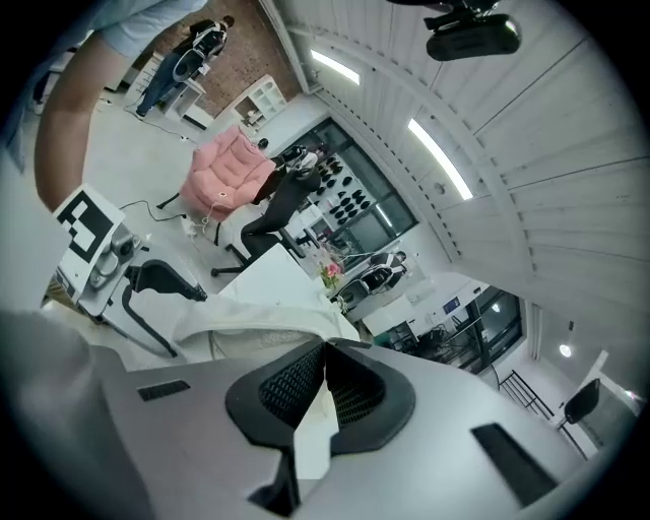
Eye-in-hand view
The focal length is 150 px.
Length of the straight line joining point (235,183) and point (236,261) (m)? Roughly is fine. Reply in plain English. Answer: The distance separating point (235,183) and point (236,261) is roughly 0.8 m.
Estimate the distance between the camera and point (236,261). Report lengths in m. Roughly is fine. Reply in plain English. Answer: The camera's distance to point (236,261) comes out to 1.4 m.
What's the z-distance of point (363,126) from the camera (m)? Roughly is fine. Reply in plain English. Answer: The camera is separated from point (363,126) by 2.8 m.
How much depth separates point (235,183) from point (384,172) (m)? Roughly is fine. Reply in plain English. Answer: The depth of point (384,172) exceeds that of point (235,183) by 1.9 m.
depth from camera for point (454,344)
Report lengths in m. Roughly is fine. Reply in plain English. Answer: The camera's distance to point (454,344) comes out to 3.4 m.
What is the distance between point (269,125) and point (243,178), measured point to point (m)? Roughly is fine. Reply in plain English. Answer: The segment joining point (269,125) and point (243,178) has a length of 3.3 m.
